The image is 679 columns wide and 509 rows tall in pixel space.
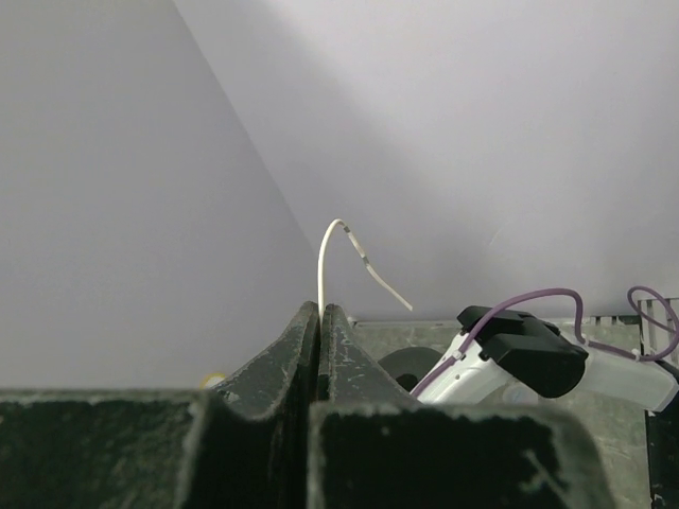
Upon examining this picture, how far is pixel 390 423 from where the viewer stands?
0.033 meters

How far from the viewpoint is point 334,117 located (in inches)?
37.16

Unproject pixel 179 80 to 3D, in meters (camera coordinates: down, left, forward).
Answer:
(-0.355, 0.324, 0.930)

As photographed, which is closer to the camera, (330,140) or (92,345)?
(92,345)

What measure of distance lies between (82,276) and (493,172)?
755 mm

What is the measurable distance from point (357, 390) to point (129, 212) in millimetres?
838

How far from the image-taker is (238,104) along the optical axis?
102.2 cm

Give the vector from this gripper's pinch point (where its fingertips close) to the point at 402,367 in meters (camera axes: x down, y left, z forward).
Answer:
(0.221, -0.139, 0.820)

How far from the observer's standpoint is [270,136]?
41.04 inches

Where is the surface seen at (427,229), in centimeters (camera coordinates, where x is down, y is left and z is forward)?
(-5.6, -19.6, 102.6)

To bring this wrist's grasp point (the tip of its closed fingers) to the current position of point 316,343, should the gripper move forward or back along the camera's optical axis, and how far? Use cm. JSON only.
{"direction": "back", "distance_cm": 4.2}

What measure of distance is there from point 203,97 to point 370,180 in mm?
400

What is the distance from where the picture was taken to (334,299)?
4.276ft

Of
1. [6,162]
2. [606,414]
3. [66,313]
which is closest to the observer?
[6,162]

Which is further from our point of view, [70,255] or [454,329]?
[454,329]

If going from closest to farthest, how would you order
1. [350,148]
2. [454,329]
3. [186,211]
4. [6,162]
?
1. [6,162]
2. [186,211]
3. [350,148]
4. [454,329]

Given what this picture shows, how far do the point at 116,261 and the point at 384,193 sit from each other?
55.4cm

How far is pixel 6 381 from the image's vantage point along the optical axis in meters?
0.650

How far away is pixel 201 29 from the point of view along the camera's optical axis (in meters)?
0.940

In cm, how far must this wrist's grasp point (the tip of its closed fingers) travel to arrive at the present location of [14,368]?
70.5

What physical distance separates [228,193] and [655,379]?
32.81 inches

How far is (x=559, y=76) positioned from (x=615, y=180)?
21.4cm

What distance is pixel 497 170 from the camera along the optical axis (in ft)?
2.867

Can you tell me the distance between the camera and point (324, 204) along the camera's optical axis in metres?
1.105

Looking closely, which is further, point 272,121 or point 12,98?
point 272,121

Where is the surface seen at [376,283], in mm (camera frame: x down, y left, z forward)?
(76, -96, 1201)

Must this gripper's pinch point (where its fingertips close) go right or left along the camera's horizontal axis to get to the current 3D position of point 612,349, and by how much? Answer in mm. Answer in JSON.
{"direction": "right", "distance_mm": 363}
